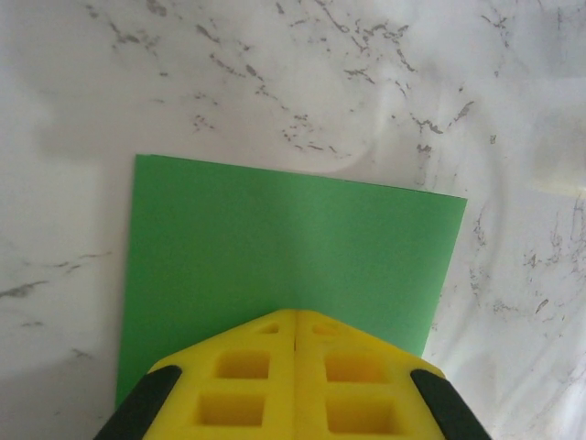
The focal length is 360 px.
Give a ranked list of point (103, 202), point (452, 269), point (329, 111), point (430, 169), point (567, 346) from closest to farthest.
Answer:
point (103, 202) < point (329, 111) < point (430, 169) < point (452, 269) < point (567, 346)

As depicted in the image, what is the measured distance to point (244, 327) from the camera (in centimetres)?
7.9

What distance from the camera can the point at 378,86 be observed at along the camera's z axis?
0.297 ft

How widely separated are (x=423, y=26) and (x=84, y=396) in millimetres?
116

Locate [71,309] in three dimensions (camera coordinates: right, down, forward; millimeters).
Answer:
(-39, 16, 62)

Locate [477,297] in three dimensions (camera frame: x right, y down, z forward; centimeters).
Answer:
(7.9, 3.4, 15.2)

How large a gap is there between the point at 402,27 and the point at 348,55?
0.065 ft

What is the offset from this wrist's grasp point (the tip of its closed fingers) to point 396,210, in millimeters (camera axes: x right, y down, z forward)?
(29, -32, 9)

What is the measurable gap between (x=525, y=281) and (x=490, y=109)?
10.2 centimetres

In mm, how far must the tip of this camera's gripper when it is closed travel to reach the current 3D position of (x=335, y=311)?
13

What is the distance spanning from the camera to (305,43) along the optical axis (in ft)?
0.248

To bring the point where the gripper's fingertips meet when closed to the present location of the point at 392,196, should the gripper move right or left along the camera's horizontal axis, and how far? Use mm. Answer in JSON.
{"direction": "right", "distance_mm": 28}

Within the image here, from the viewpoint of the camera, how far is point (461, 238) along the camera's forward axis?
0.132 m

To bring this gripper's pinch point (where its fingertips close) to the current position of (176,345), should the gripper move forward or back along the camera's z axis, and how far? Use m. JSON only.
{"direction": "back", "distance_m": 0.020}

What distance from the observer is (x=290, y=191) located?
8.2 cm

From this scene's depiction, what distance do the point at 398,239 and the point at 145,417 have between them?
8.1cm

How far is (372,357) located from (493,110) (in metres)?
0.102

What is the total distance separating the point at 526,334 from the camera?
199mm

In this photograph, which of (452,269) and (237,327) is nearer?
(237,327)

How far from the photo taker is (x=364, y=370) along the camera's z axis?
0.227 feet

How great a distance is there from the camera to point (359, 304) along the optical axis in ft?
0.345

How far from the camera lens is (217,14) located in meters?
0.064

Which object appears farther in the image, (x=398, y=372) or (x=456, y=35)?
(x=456, y=35)

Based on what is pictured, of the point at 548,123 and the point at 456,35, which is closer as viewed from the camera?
the point at 456,35

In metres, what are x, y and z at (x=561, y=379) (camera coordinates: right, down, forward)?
(0.204, 0.122, 0.268)

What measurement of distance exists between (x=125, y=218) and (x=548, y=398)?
0.319 m

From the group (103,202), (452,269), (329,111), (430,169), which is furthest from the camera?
(452,269)
